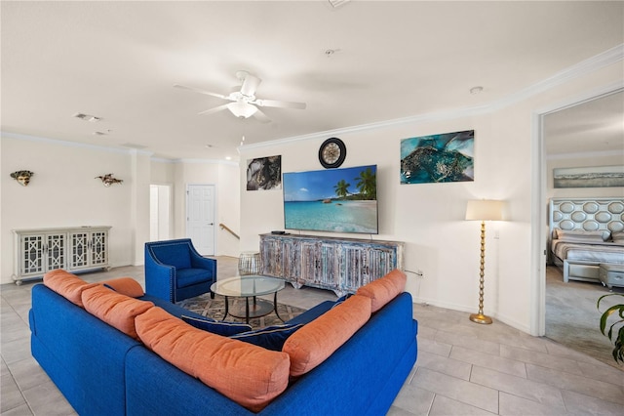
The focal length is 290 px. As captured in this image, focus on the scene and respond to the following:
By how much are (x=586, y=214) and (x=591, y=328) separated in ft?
13.9

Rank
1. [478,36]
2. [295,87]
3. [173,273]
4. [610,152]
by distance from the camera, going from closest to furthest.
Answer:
[478,36]
[295,87]
[173,273]
[610,152]

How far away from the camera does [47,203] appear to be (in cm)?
529

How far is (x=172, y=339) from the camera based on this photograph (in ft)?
4.10

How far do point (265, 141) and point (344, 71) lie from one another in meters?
3.01

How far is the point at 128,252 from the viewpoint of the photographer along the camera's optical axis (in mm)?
6395

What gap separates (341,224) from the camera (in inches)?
177

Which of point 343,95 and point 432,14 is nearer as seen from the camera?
point 432,14

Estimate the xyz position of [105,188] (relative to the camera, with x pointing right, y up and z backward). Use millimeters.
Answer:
(-4349, 401, -6039)

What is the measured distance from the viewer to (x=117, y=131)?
476 cm

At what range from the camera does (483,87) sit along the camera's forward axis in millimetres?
2980

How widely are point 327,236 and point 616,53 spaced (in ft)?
12.0

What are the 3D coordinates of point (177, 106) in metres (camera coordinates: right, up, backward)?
(-1.68, 1.26, -3.59)

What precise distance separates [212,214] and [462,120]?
20.7 feet

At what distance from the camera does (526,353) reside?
262 cm

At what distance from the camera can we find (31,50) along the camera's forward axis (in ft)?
7.48

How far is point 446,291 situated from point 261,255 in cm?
292

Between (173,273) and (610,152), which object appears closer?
(173,273)

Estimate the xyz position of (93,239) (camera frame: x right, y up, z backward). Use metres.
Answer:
(-4.26, -0.62, -5.58)

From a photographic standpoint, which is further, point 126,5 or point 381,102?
point 381,102

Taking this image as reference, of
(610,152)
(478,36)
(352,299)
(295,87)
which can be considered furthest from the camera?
(610,152)

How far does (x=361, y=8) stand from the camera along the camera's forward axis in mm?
1799

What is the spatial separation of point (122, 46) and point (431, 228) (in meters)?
3.81
